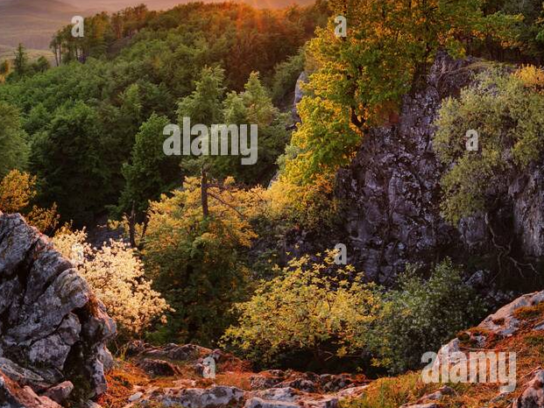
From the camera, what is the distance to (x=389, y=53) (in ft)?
135

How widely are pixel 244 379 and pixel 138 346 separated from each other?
7046mm

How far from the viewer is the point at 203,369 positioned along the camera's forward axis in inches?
1032

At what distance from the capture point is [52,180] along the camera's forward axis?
76622mm

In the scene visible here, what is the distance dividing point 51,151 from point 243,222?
41.3 meters

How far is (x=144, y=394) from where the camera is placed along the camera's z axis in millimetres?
18697

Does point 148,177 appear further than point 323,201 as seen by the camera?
Yes

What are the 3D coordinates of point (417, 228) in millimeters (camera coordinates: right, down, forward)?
(8850, 1506, 40602)

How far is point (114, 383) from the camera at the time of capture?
754 inches

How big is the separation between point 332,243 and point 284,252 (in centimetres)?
348

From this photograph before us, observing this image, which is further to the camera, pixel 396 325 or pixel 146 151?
pixel 146 151

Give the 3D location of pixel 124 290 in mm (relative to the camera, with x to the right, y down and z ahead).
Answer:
(-7372, 4306, 31603)

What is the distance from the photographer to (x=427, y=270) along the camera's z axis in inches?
1552

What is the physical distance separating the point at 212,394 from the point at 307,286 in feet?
54.0

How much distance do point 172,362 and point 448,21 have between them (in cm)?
2795

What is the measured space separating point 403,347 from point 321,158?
1683cm

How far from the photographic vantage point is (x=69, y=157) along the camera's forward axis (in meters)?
77.1

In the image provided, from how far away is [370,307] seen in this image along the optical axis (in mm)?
34370

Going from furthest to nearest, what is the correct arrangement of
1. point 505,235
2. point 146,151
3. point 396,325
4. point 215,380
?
point 146,151 → point 505,235 → point 396,325 → point 215,380

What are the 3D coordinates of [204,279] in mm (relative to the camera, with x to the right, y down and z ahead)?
(-4305, 4767, 40371)

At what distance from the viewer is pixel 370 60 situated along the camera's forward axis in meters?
41.3

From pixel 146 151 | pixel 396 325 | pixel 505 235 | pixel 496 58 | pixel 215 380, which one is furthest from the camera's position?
pixel 146 151

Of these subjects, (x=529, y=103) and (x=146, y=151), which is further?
(x=146, y=151)
